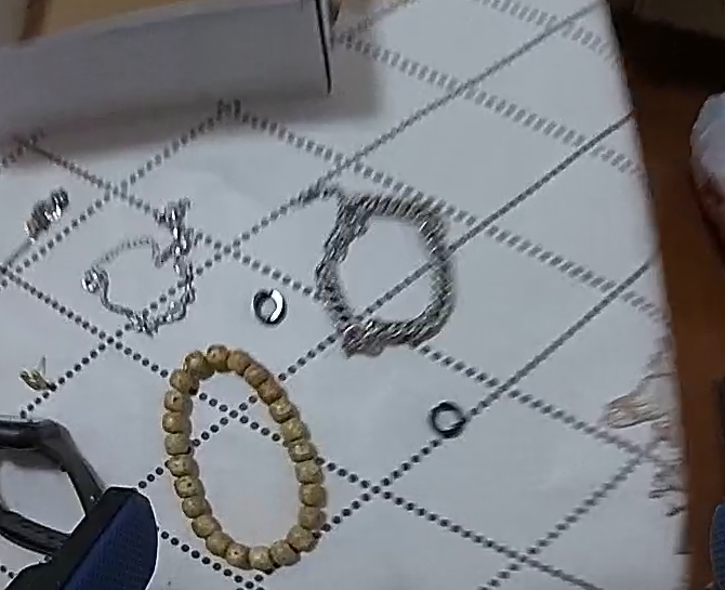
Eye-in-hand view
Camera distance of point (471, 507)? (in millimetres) 244
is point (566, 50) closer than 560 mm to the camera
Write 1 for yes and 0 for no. 1
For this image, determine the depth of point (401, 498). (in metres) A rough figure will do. 0.25
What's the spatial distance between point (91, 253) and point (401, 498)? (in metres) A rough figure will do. 0.17
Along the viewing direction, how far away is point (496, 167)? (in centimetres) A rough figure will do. 28
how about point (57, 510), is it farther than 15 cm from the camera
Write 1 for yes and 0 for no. 1
